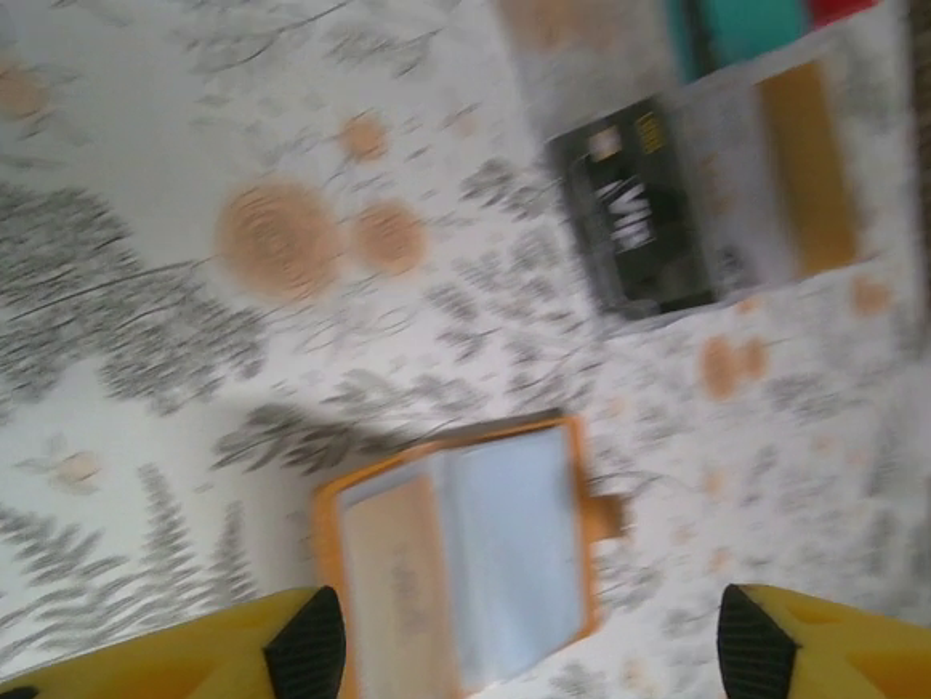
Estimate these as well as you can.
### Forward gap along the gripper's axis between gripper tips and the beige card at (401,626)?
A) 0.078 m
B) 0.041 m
A) 0.078 m

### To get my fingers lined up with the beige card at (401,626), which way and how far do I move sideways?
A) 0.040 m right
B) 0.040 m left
B) 0.040 m left

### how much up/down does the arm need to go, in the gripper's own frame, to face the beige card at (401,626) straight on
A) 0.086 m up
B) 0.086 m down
B) 0.086 m down

